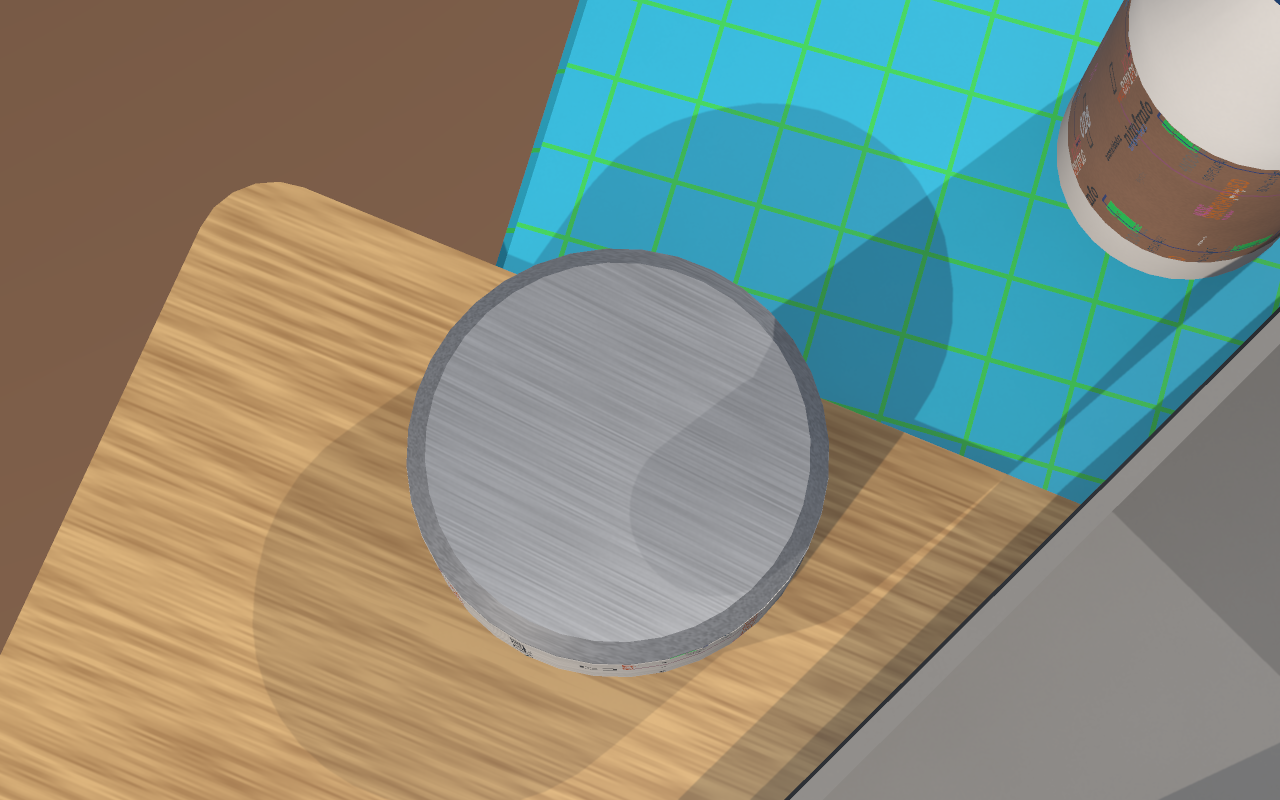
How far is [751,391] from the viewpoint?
20.14 inches

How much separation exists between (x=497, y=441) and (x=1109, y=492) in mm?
122

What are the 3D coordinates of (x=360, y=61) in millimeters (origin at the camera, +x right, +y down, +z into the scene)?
(-153, -185, 1398)

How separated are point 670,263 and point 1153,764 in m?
0.144

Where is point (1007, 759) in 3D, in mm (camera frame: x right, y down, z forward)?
(76, 74, 529)

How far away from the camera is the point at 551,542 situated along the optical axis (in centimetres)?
50.5

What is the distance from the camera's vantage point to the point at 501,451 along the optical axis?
1.669 feet

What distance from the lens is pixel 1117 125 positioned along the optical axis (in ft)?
1.646

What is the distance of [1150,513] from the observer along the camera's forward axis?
1.769 ft

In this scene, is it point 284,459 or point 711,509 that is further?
point 284,459

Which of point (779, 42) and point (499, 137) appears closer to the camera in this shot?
point (779, 42)

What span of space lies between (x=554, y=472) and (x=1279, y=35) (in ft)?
0.536

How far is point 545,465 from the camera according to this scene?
50.8 cm

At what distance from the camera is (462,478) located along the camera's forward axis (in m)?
0.508

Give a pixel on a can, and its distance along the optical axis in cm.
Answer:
(618, 461), 50.9 cm

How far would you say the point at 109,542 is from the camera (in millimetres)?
540

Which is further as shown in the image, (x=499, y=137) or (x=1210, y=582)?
(x=499, y=137)

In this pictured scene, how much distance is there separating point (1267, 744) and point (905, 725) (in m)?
0.075
